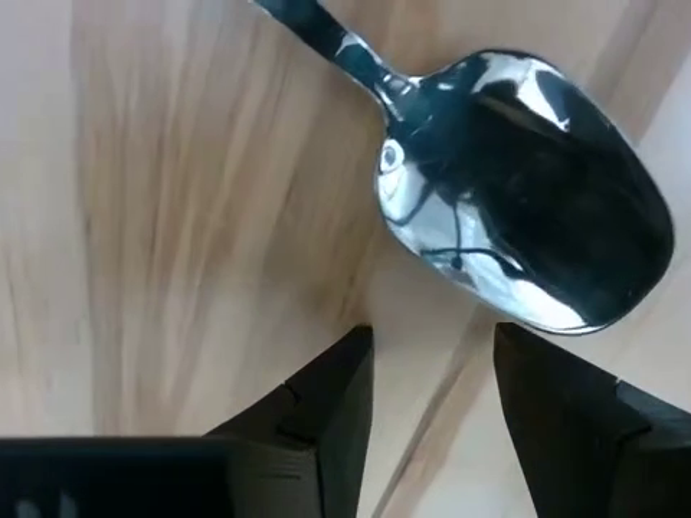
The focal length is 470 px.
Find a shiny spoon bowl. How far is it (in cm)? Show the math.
Location: (523, 189)
Opposite edges: (382, 214), (539, 57)
Span in the image = √((539 − 382)² + (214 − 57)²) = 222 px
True span ≈ 3.9 cm
Depth = focal length × true span ÷ span in the image = 470 × 3.9 ÷ 222 = 8.3 cm
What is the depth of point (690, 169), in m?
0.097
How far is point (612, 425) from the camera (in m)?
0.061
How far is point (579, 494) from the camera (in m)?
0.068
